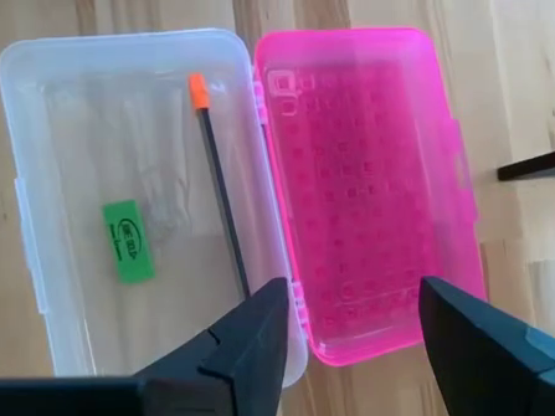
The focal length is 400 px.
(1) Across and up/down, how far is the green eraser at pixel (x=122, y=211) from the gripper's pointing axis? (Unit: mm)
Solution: 131 mm to the left, then 22 mm down
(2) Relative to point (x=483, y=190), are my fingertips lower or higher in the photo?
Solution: Lower
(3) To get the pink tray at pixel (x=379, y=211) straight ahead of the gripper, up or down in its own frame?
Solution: Down
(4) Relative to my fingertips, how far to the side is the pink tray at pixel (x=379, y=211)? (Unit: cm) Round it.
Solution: 3 cm to the right
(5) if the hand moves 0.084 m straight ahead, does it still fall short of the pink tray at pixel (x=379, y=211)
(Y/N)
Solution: Y
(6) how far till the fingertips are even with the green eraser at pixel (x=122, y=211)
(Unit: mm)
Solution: Approx. 135 mm
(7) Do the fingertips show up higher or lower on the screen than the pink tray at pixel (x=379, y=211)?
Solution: Lower
